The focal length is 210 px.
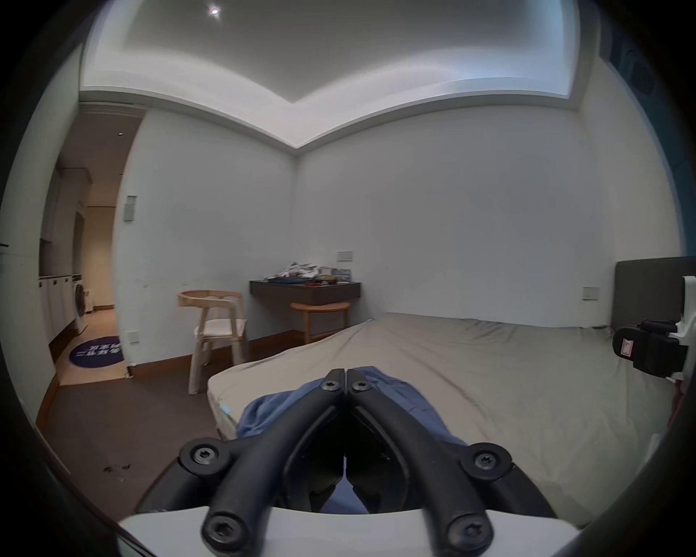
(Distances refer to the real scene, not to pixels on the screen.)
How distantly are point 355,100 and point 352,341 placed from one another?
7.630 ft

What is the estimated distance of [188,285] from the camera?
144.5cm

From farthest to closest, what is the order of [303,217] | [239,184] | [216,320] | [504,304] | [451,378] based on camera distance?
[303,217], [239,184], [216,320], [504,304], [451,378]

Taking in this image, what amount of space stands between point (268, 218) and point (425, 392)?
220.6 cm

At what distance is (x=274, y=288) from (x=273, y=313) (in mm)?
610

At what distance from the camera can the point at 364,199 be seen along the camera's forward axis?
1.869 metres

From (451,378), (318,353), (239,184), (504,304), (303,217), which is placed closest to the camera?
(451,378)

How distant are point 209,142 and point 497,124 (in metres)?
2.652

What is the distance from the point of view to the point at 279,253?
2.280 meters

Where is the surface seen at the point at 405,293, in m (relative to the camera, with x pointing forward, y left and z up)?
(1.691, -0.479, -0.117)

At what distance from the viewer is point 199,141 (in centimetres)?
134.3

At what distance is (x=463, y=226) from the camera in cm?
139.7

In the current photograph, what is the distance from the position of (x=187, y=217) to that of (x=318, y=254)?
137.5 cm

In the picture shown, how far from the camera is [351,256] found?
6.489 ft

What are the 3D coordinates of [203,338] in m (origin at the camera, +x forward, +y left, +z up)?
(1.089, 0.938, -0.384)

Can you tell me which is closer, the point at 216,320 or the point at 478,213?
the point at 478,213

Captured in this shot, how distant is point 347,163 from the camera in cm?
195.7

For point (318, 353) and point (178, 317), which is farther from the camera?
point (178, 317)

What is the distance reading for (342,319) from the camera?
1.653 m

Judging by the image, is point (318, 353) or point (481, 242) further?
point (481, 242)

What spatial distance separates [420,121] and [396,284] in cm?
157.2

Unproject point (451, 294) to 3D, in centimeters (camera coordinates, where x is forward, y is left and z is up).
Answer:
(147.8, -79.7, -12.0)

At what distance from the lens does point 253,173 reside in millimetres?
1919
